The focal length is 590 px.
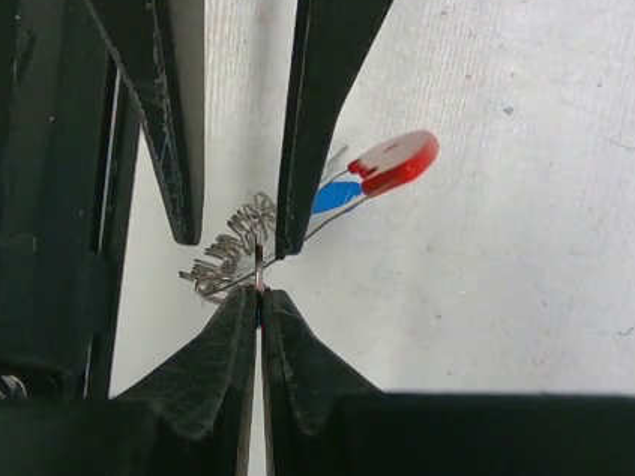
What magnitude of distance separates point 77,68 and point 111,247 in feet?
0.39

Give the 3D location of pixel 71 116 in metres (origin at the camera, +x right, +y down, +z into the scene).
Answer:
(-0.160, -0.079, 0.371)

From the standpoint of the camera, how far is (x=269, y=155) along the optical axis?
36.9 centimetres

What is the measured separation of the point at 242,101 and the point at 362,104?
74mm

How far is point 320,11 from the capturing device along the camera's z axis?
0.10 m

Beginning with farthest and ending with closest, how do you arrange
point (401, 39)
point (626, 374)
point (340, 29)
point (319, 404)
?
point (626, 374) > point (401, 39) > point (340, 29) > point (319, 404)

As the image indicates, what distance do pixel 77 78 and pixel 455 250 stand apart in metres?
0.26

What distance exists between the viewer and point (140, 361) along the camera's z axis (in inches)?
15.63

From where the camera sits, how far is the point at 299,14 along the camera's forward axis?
9.8 centimetres

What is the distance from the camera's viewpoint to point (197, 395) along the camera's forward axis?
0.264 ft

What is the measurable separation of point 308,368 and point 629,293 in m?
0.34

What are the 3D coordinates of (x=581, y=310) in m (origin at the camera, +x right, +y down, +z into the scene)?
(0.162, 0.044, 0.376)

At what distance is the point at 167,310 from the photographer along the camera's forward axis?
39.0 cm

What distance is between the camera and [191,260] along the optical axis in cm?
38.4

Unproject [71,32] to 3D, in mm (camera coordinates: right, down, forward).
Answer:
(-157, -131, 362)

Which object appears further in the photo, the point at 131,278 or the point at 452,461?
the point at 131,278

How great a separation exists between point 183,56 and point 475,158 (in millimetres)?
280

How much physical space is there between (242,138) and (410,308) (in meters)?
0.15

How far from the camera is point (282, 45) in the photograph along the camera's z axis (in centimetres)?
35.8

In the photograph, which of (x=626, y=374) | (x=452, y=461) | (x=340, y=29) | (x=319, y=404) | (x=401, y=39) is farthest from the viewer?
(x=626, y=374)

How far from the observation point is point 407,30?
0.35 metres

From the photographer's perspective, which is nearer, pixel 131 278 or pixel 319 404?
pixel 319 404

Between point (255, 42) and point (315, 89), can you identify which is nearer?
point (315, 89)
